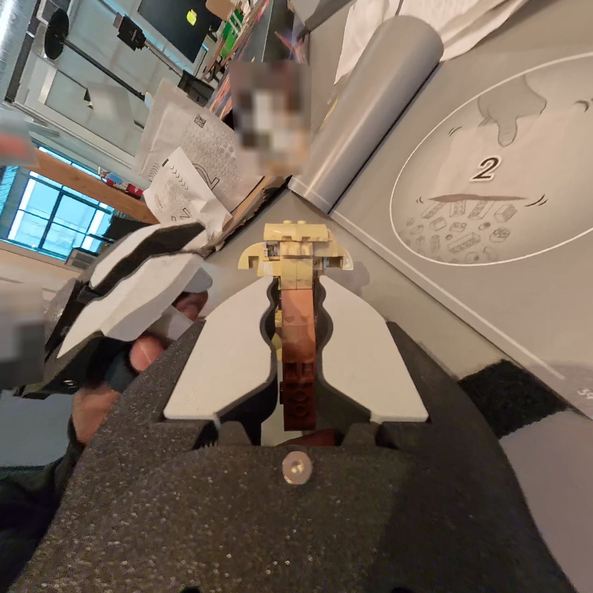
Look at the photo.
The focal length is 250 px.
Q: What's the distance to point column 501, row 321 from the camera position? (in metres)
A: Point column 501, row 321 sits about 0.103 m away.
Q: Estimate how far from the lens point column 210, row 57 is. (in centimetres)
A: Looks like 416.7 cm.
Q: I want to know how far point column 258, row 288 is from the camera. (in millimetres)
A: 113 mm from the camera.
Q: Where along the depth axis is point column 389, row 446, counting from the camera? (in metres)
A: About 0.060 m.
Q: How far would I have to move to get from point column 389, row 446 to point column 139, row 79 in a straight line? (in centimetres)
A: Roughly 670.4 cm.
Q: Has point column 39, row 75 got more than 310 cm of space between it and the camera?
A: yep
